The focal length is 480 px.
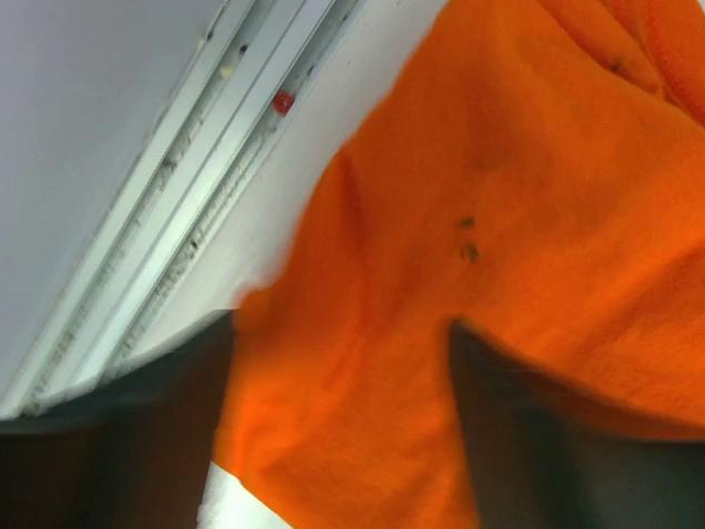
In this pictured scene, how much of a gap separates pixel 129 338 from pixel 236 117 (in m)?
0.106

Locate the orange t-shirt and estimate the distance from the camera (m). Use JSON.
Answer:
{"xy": [543, 198], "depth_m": 0.159}

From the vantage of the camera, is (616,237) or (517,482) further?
(616,237)

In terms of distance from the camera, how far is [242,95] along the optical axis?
0.172 m

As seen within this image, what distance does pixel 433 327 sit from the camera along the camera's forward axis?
17.5 centimetres

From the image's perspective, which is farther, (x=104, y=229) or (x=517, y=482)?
(x=104, y=229)

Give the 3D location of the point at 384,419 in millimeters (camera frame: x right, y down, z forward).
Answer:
(12, 59, 181)

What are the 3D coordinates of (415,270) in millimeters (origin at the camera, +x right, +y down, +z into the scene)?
(23, 2, 173)

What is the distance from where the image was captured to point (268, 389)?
190 mm

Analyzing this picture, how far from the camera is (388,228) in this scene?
17.2 centimetres

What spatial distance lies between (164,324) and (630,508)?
182mm

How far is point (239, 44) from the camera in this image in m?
0.169

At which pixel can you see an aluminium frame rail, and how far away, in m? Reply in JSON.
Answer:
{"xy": [191, 198], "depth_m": 0.184}

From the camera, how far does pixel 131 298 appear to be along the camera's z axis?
0.198 m

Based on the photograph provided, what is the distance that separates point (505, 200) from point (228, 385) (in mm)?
107

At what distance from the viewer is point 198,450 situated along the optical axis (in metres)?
0.104

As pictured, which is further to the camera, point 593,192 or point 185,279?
point 185,279

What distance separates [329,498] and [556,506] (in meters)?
0.143

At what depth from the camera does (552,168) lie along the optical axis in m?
0.157
